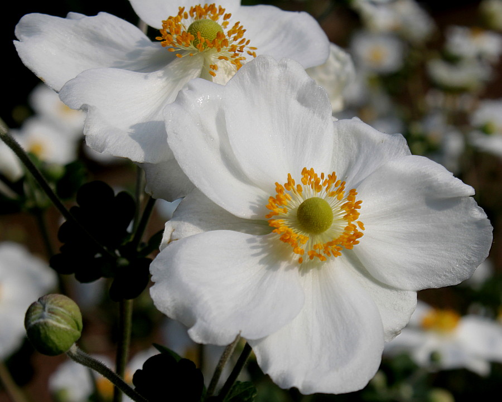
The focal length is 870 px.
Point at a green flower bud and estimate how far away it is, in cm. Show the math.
Position in the image: (53, 324)
Endpoints: (46, 354), (60, 294)
Size in the image = √((60 - 46)² + (354 - 294)²) = 62 px
Actual size ≈ 1.2 cm
Distance from the camera = focal length · actual size / size in the image = 870 · 1.2 / 62 = 16.8 cm
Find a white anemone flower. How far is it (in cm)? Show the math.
Position in the image: (304, 229)
Endpoints: (167, 112), (407, 315)
Size in the image = √((407 - 167)² + (315 - 112)²) = 314 px
Actual size ≈ 6.3 cm
Distance from the camera = focal length · actual size / size in the image = 870 · 6.3 / 314 = 17.5 cm
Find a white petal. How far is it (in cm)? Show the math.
Position in the image: (226, 286)
Endpoints: (152, 278), (303, 295)
Size in the image = √((303 - 152)² + (295 - 278)²) = 152 px
Actual size ≈ 2.8 cm
Distance from the camera = focal length · actual size / size in the image = 870 · 2.8 / 152 = 16.0 cm
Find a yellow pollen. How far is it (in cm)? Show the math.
Position in the image: (206, 35)
Endpoints: (162, 23), (256, 48)
Size in the image = √((256 - 162)² + (48 - 23)²) = 97 px
Actual size ≈ 2.2 cm
Distance from the camera = focal length · actual size / size in the image = 870 · 2.2 / 97 = 19.7 cm
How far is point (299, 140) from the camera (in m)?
0.180
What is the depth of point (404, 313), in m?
0.174
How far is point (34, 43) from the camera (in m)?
0.183
